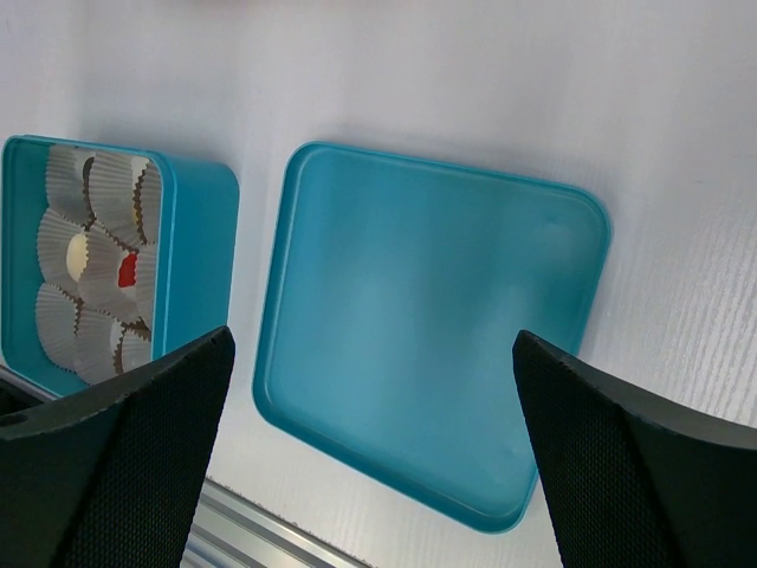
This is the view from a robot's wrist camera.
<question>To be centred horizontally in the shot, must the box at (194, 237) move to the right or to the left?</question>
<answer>Right.</answer>
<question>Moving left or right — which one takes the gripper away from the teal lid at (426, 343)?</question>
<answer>Left.</answer>
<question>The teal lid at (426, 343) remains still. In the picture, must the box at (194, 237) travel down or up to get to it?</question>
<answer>Down.</answer>
